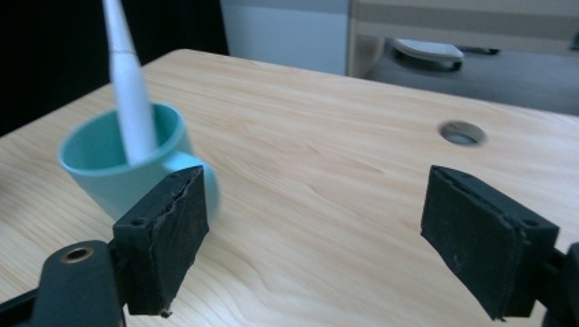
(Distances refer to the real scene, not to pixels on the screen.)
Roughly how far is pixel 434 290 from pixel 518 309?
0.165m

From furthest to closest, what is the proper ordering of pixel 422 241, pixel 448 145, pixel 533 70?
pixel 533 70 > pixel 448 145 > pixel 422 241

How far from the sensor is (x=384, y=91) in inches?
16.72

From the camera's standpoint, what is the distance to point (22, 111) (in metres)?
0.845

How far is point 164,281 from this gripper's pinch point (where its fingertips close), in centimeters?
6.2

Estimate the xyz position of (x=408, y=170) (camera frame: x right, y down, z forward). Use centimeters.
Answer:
(12.3, 0.8, 30.4)

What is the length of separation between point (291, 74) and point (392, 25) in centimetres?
99.6

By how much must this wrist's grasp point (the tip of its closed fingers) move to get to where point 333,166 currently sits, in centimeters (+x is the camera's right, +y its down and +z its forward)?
(3.9, -0.3, 20.5)

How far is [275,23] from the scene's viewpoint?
1.454m

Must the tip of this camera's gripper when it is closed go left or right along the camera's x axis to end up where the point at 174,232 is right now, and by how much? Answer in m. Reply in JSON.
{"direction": "left", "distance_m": 0.037}

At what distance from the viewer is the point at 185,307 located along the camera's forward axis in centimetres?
21.8

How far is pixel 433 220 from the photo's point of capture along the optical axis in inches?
3.55

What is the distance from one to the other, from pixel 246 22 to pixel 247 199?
144.0cm

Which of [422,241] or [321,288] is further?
[422,241]

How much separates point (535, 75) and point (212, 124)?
1875 millimetres

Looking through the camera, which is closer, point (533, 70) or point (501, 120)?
point (501, 120)

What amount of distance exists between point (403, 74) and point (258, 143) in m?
1.570

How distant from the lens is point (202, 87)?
1.571 ft

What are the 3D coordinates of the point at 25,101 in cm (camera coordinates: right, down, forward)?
(-75.7, -17.8, 84.6)

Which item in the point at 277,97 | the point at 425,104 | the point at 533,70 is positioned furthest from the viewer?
the point at 533,70

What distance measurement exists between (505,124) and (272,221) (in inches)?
11.81

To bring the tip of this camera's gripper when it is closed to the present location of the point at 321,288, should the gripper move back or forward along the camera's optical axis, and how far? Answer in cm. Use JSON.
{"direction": "forward", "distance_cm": 10.8}

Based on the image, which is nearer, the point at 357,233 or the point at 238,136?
the point at 357,233

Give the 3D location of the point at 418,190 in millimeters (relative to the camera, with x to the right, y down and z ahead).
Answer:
(124, 26, 283)

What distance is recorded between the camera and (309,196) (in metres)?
0.288

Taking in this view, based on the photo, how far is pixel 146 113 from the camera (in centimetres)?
22.2

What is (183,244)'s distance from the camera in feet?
0.259
